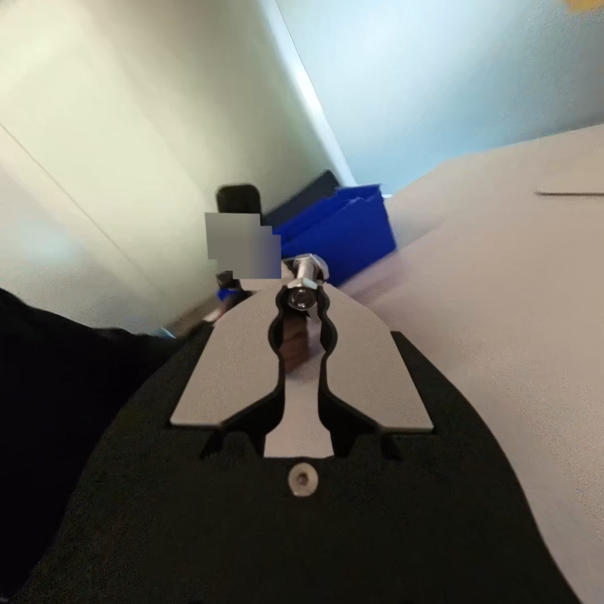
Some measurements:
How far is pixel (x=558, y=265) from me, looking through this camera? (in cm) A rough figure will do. about 21 centimeters
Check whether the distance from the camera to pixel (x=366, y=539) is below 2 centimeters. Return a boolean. false
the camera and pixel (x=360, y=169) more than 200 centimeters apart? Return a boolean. false
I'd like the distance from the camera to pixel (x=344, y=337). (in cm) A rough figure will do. about 9 centimeters
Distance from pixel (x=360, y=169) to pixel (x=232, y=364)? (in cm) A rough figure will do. about 127 centimeters
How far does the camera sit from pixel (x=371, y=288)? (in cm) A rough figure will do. about 34 centimeters
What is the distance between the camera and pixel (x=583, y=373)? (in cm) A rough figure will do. about 14 centimeters
